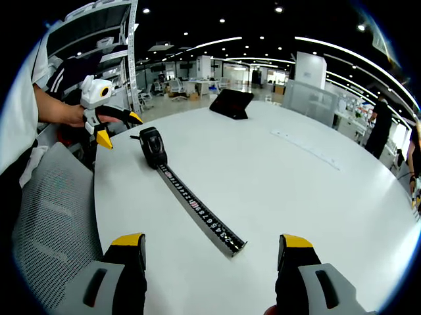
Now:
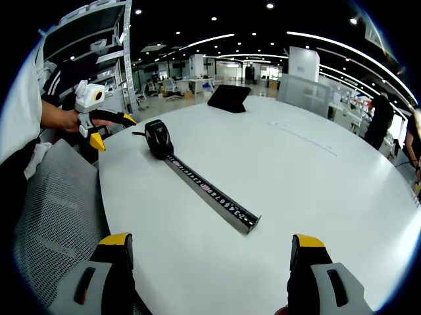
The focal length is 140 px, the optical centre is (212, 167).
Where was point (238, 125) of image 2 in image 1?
[238, 134]
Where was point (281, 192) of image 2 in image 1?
[275, 212]
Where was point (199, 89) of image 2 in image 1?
[205, 91]
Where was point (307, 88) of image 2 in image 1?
[313, 94]
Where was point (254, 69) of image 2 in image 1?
[261, 73]
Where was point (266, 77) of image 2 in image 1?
[273, 81]
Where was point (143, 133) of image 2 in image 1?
[139, 138]
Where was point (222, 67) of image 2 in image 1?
[228, 70]
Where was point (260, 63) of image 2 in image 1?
[267, 68]
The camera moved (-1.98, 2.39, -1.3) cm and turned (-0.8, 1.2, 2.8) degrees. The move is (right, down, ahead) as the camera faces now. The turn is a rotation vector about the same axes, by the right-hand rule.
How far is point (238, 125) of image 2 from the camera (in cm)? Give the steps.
Same point in image 1: (238, 134)
Lens distortion: small
Without the rotation = (238, 134) rotated by (0.8, -1.2, -2.8) degrees = (233, 131)
Disparity in y = 131 − 125 = 6 px, too small to triangulate
Depth by eye ≈ 46.0 cm
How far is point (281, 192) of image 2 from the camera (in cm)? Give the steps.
Same point in image 1: (275, 212)
Lens distortion: too large to triangulate
Depth by eye ≈ 23.1 cm
